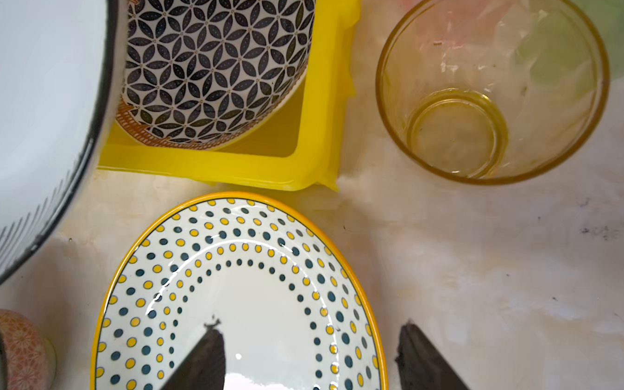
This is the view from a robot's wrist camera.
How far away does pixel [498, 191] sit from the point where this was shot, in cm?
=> The depth is 19.7cm.
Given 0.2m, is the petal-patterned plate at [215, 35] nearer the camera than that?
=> no
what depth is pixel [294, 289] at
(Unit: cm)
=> Roughly 22.6cm from the viewpoint.
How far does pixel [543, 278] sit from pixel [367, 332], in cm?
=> ~10.7cm
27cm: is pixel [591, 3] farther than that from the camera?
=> no
